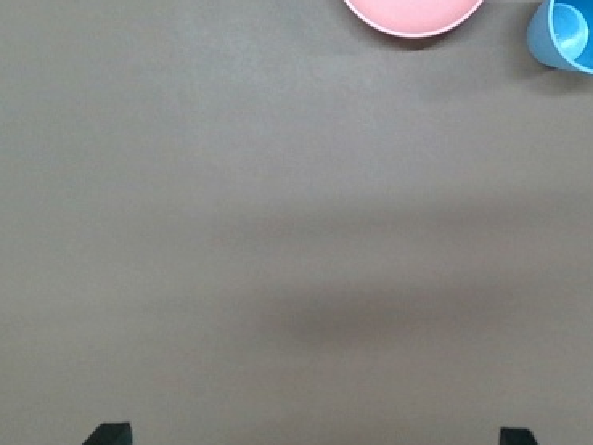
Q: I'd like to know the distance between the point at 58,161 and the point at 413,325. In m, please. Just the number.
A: 0.36
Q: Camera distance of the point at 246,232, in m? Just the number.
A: 0.58
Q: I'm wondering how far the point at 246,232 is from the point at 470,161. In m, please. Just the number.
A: 0.21
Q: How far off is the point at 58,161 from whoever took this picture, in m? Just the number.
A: 0.58
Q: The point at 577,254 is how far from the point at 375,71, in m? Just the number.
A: 0.25
